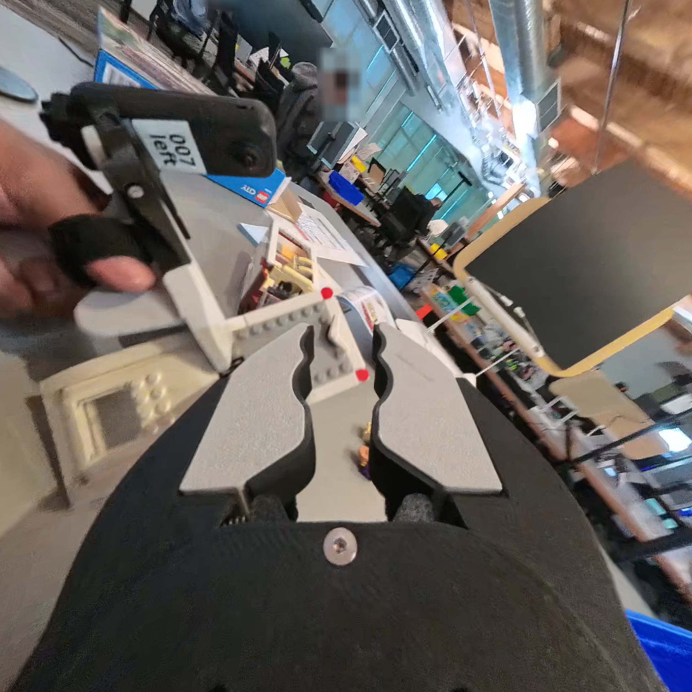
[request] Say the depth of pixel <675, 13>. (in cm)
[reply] I'd estimate 230.5 centimetres.
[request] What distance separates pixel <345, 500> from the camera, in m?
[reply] I'd estimate 0.245 metres.
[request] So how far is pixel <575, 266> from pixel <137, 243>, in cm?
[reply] Around 69.8 centimetres, point to point.
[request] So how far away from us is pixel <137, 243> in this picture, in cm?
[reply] Depth: 14.0 centimetres.
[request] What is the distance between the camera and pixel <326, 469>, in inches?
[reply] Depth: 10.0 inches.
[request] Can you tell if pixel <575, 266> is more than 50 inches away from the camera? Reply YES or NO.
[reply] NO.
